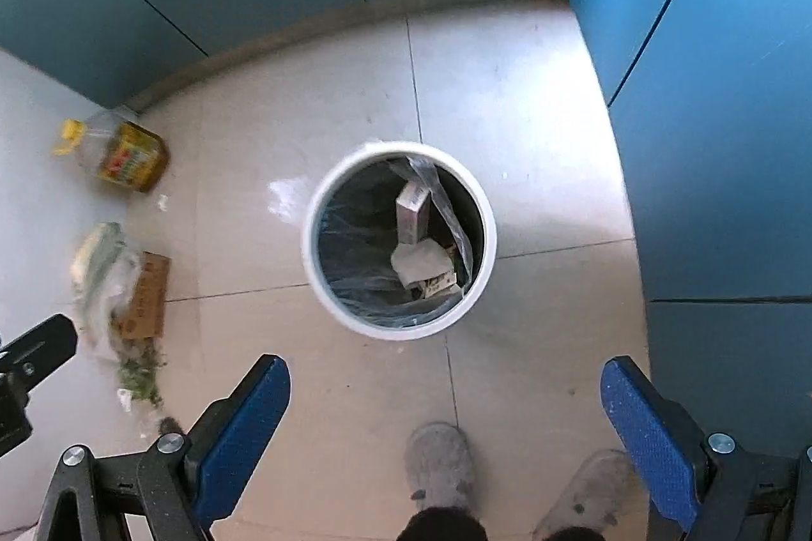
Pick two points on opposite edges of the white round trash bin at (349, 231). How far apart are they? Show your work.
Actual size ~ 25.0 cm
Opposite edges: (367, 335), (430, 146)
Size in the image = sqrt((430 - 367)**2 + (335 - 146)**2) = 199 px
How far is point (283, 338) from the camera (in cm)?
76.7
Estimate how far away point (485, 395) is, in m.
0.708
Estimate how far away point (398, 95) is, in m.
0.787
